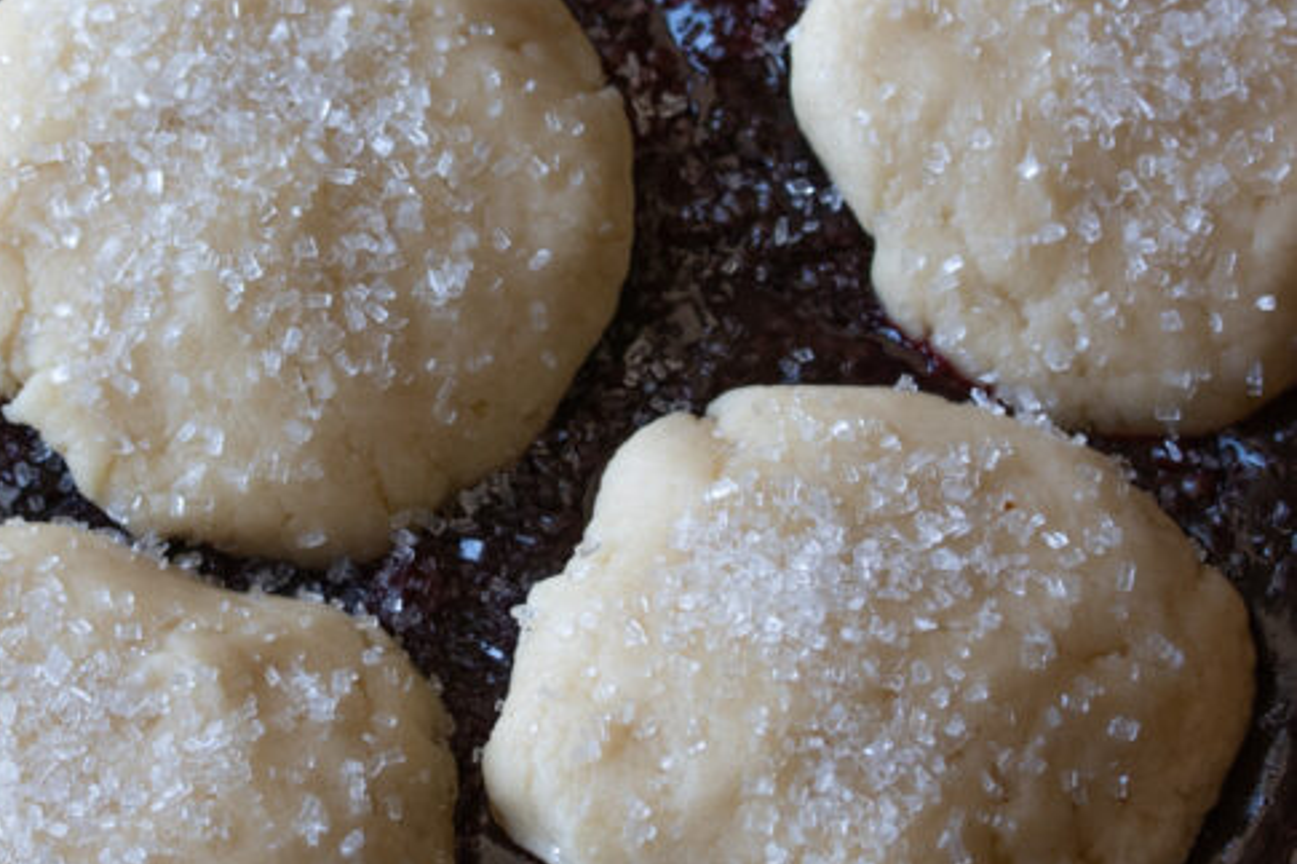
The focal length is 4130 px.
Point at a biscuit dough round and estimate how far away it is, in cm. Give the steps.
Location: (867, 715)
Edges: (493, 739), (1250, 694)
Size in the image = sqrt((1250 - 493)^2 + (739 - 694)^2) = 758 px
Physical size ≈ 7.5 cm
Depth = focal length * physical size / size in the image = 4130 * 7.5 / 758 = 40.9 cm
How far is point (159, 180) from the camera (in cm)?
42.4
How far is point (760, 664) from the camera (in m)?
0.407
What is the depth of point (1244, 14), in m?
0.428
